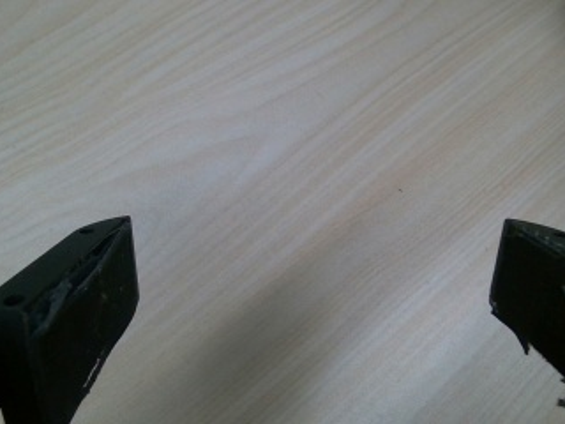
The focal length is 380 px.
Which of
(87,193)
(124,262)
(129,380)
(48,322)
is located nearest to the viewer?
(48,322)

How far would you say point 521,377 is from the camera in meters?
0.160

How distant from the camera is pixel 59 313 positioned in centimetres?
6.3

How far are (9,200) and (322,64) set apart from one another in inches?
6.29

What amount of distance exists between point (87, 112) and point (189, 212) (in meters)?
0.070

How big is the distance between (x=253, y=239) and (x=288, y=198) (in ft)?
0.082

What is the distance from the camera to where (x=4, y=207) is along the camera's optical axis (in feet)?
0.525

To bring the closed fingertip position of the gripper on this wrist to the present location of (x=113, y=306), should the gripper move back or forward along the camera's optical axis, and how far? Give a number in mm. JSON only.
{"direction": "back", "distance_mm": 34}

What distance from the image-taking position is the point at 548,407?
157 millimetres

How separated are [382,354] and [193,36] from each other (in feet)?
0.583

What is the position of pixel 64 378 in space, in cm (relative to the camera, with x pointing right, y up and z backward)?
(-3.8, -2.9, -6.5)

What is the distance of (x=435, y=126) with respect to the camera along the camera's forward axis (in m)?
0.196

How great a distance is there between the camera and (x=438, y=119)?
0.197 metres

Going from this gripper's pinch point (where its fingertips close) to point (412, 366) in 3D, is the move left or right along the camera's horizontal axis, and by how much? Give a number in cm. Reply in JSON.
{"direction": "right", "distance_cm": 4.5}

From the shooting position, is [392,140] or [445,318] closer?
[445,318]

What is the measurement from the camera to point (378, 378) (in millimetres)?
154

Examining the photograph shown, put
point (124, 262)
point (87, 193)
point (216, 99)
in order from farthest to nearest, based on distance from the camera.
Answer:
point (216, 99)
point (87, 193)
point (124, 262)

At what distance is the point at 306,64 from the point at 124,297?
6.19 inches

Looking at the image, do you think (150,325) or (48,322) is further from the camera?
(150,325)

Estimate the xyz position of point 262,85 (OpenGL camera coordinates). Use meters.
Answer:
(-0.010, 0.063, -0.192)

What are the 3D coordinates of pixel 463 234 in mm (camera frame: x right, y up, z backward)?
(84, -10, -178)

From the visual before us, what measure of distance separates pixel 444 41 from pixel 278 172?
0.126 metres

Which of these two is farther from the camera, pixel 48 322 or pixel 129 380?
pixel 129 380

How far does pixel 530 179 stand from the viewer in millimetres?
192

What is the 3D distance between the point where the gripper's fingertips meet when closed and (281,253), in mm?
54

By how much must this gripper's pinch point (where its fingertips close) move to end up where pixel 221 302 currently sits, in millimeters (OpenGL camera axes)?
(-34, -30, -44)

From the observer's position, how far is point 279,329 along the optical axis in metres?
0.156
